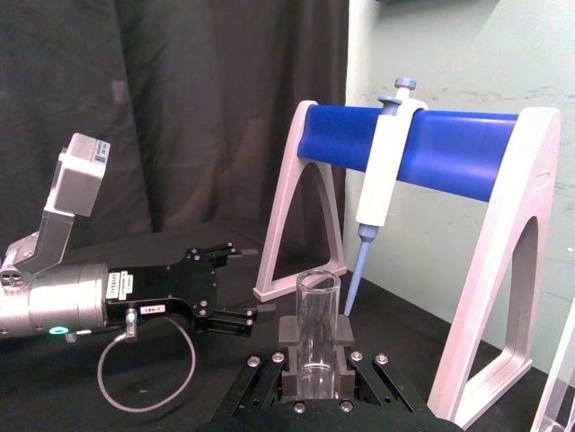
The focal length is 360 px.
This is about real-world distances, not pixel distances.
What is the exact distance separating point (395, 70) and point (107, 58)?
579mm

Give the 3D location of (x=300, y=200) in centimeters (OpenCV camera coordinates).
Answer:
(3.6, -4.4, 95.2)

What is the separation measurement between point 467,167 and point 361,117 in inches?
5.30

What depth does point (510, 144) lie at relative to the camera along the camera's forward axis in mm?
258

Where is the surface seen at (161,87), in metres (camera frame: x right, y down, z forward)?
(-0.243, -0.249, 0.679)

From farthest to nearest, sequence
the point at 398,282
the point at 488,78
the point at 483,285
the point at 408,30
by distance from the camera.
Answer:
the point at 398,282 > the point at 408,30 > the point at 488,78 > the point at 483,285

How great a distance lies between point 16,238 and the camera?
24.21 inches

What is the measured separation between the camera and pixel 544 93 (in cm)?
57.8

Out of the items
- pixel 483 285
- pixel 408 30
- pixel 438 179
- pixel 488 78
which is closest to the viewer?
pixel 483 285

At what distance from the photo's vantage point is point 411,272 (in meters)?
0.875

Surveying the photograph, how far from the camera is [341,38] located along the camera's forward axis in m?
0.792

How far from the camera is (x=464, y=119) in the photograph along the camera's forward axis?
295 millimetres

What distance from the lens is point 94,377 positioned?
0.374 meters

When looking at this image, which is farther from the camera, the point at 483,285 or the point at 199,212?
the point at 199,212

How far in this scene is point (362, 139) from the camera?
38.0 centimetres

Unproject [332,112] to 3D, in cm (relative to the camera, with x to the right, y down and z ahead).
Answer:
(5.5, -12.4, 42.1)

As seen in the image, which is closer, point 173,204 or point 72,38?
point 72,38

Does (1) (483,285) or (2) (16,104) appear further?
(2) (16,104)

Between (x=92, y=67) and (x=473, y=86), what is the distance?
0.684m

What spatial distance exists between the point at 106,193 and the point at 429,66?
0.690 m

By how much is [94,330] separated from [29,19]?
501 mm

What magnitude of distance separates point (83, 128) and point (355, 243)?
0.699 metres

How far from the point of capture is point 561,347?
0.261 m
